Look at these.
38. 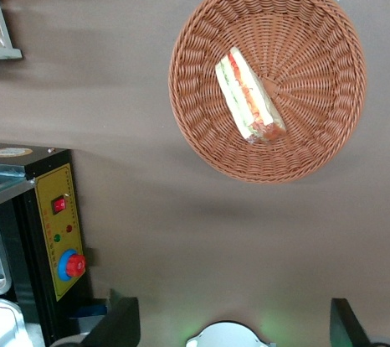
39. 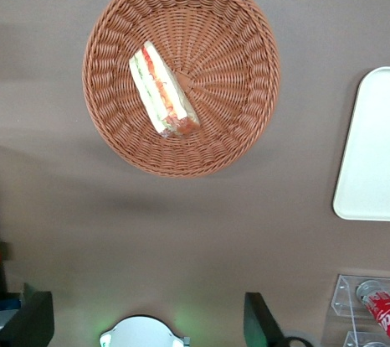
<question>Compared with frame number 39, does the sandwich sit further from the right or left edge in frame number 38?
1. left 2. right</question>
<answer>1</answer>
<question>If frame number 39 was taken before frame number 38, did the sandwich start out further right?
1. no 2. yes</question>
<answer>1</answer>
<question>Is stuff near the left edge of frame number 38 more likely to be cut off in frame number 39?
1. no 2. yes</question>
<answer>2</answer>
